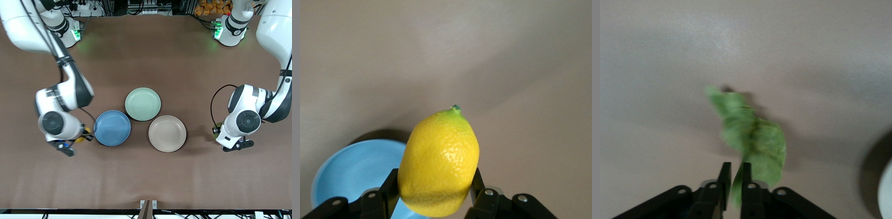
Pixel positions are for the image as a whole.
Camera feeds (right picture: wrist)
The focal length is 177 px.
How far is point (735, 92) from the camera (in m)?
0.25
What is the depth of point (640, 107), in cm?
28.5
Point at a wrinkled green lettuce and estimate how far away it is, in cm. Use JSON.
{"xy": [752, 137], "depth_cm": 22.5}
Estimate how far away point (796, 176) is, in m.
0.27
